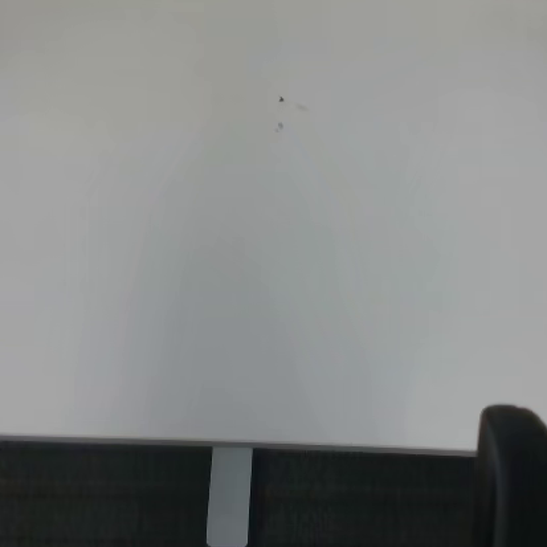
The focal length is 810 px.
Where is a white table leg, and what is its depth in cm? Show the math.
Pixel: (228, 515)
Endpoints: (209, 496), (249, 498)
Size in the image = sqrt((249 - 209)**2 + (498 - 496)**2) = 40 px
Real size ~ 6.3 cm
Depth = focal length * real size / size in the image = 810 * 6.3 / 40 = 127.6 cm
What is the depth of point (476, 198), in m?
0.529
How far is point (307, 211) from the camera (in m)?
0.528
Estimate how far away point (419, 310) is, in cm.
50.0
